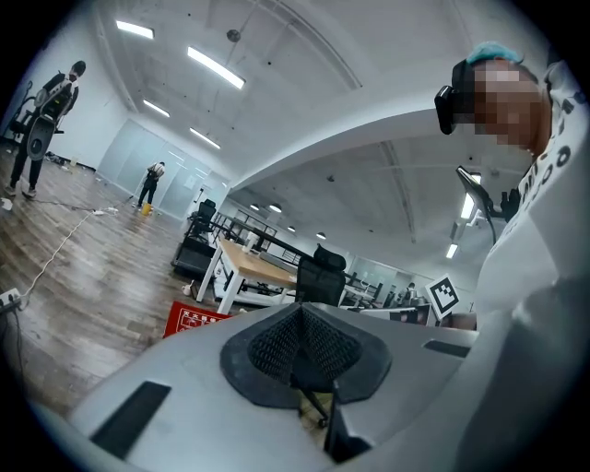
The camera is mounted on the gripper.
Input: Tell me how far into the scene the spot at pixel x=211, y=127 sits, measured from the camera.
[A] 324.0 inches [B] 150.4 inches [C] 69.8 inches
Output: [B]
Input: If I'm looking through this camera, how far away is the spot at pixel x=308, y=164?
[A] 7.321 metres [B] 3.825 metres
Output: [B]
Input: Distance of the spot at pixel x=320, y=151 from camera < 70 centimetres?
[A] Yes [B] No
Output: [B]
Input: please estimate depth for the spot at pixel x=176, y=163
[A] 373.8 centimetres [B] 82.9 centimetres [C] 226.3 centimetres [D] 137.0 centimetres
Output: [A]
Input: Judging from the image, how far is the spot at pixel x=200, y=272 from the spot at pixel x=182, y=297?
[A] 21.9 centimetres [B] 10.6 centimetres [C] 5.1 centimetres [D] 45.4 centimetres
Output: [D]
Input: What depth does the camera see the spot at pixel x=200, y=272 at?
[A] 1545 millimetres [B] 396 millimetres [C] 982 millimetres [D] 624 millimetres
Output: [A]
